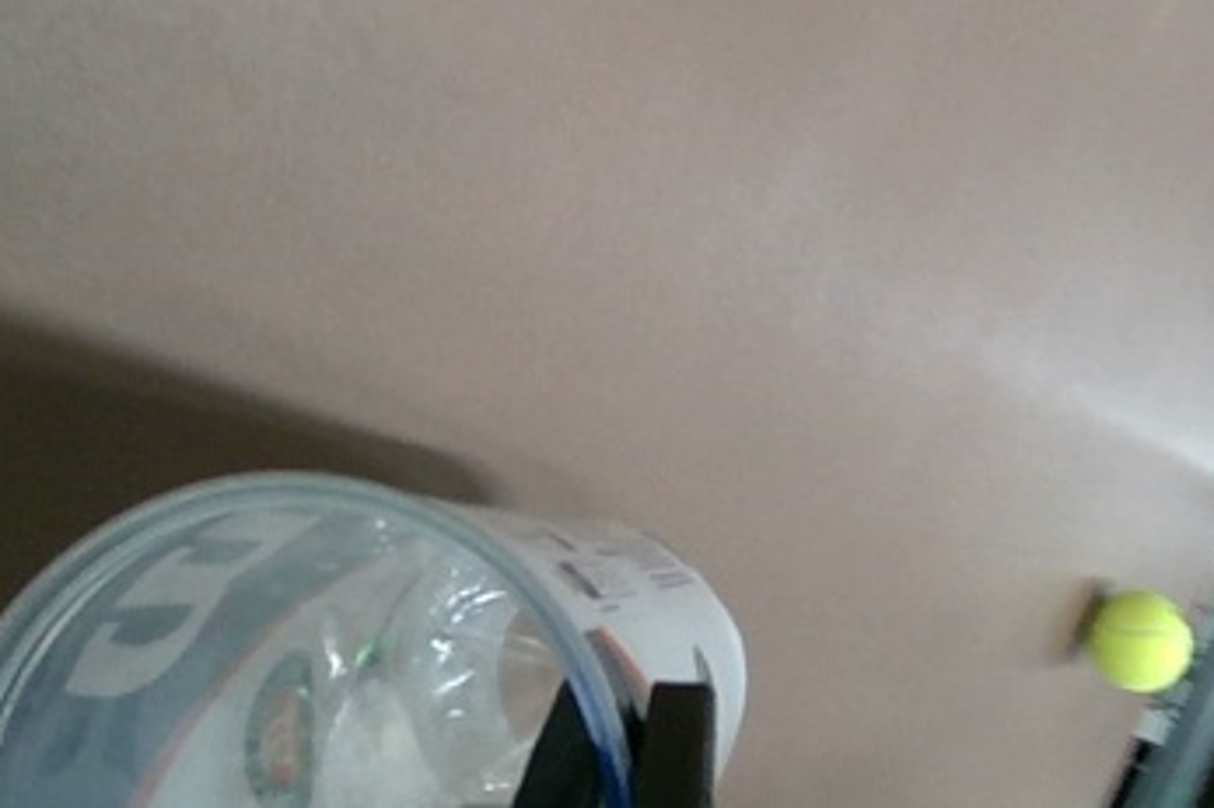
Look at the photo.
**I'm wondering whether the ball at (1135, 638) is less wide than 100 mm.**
Yes.

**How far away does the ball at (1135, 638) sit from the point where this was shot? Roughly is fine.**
Seen from the camera, the ball at (1135, 638) lies at a depth of 0.90 m.

